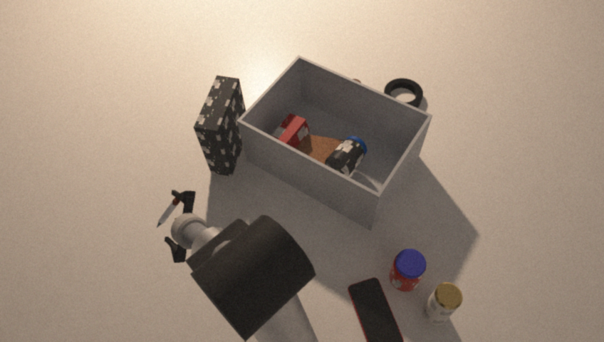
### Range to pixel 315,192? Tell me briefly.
Roughly 42.9 inches.

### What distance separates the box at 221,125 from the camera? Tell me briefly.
Roughly 40.3 inches.

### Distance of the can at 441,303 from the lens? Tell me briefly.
That's 33.1 inches.

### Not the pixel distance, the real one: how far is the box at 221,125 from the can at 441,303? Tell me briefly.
~23.7 inches

